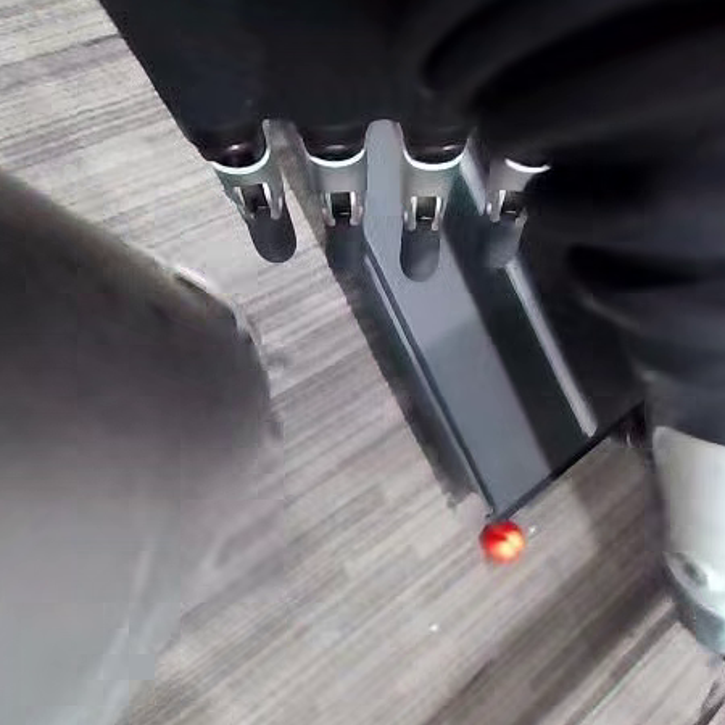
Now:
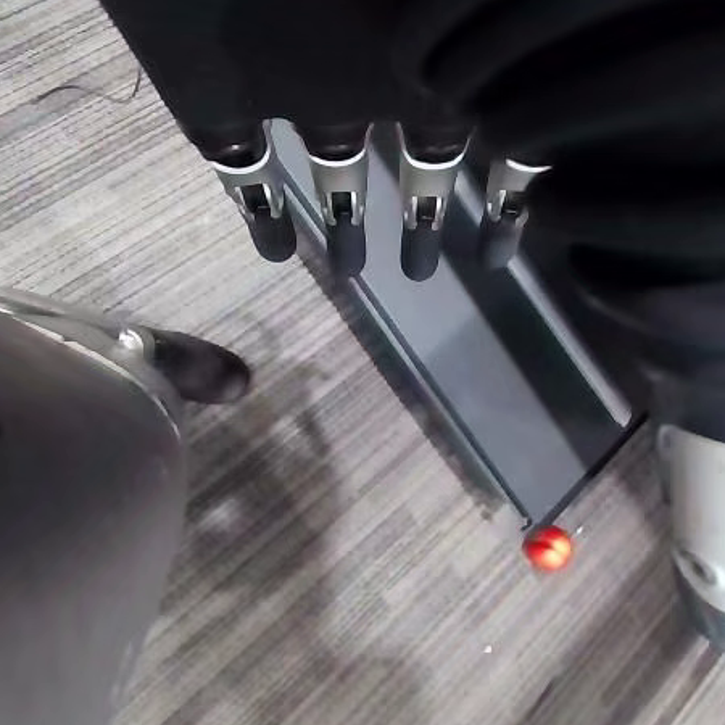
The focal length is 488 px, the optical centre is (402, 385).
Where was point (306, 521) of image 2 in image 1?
[286, 486]
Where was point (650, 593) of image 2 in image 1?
[587, 594]
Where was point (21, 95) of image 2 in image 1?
[74, 35]
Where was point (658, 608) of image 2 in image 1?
[592, 608]
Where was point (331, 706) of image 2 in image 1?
[283, 662]
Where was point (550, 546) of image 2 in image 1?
[505, 539]
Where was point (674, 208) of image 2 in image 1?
on the gripper
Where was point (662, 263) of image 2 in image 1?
on the gripper
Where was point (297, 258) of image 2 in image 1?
[308, 242]
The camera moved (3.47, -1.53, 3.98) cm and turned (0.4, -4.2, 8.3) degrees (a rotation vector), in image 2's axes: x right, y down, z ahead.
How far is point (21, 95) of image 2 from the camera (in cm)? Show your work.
In image 1: (74, 35)
Lens distortion: small
Corrected for the turn = (74, 35) rotated by (-0.4, 4.2, -8.3) degrees = (81, 102)
Disparity in x = 81 - 21 = 60 px
Pixels from centre = 81 - 402 = -321 px
Depth = (focal length * move right - pixels from centre * move ahead) / disparity = (488 * 3.47 - (-321) * 3.98) / 60 = (1693.36 - (-1277.58)) / 60 = 2970.94 / 60 = 49.5 cm
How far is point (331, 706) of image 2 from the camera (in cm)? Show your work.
In image 1: (283, 662)
Lens distortion: small
Corrected for the turn = (283, 662) rotated by (-0.4, 4.2, -8.3) degrees = (361, 675)
Disparity in y = 675 - 706 = -31 px
Pixels from centre = 675 - 385 = 290 px
Depth = (focal length * move down - pixels from centre * move ahead) / disparity = (488 * (-1.53) - 290 * 3.98) / (-31) = (-746.64 - 1154.2) / (-31) = -1900.84 / (-31) = 61.3 cm
